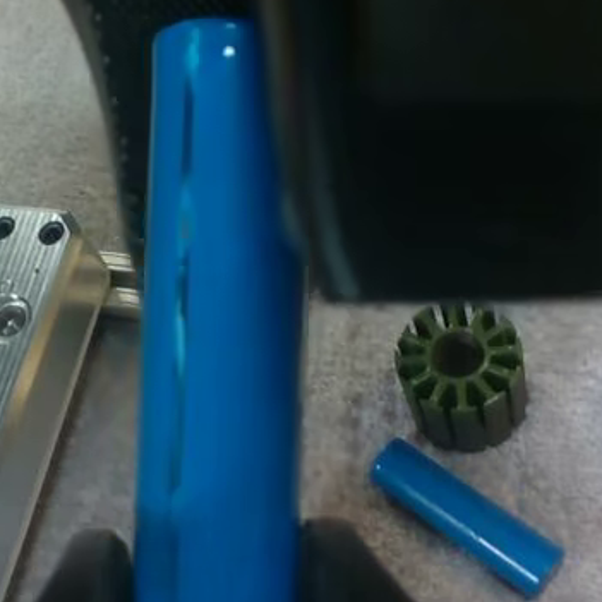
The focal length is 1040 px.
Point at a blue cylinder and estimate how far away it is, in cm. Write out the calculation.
Location: (481, 527)
Edges: (450, 538), (480, 494)
Size in pixels = √((480 − 450)² + (538 − 494)²) = 53 px
Real size ≈ 1.6 cm
Distance = focal length × real size ÷ size in pixels = 1040 × 1.6 ÷ 53 = 31.4 cm
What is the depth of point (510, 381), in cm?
31.8
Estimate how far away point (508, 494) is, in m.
0.340
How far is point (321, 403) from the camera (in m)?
0.373
